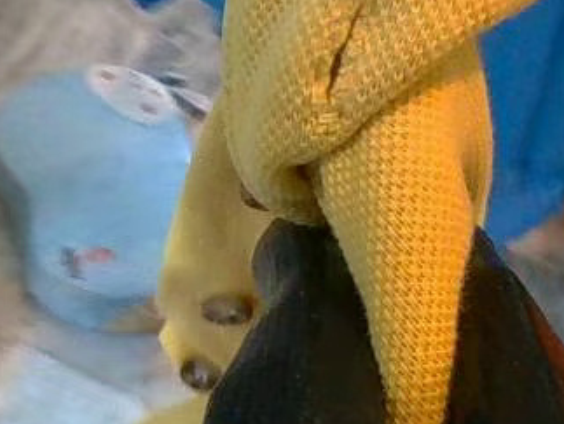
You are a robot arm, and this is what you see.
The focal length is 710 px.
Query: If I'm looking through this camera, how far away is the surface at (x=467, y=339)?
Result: 6.2 centimetres
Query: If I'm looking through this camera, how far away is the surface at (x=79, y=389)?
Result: 89.4 centimetres
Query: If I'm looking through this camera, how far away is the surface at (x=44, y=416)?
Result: 87.4 centimetres
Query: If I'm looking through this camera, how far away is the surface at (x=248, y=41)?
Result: 7.0 centimetres
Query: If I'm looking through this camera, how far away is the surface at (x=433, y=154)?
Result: 6.5 centimetres
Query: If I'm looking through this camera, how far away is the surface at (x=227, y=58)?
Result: 7.4 centimetres
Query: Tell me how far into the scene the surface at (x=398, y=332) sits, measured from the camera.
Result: 6.2 centimetres
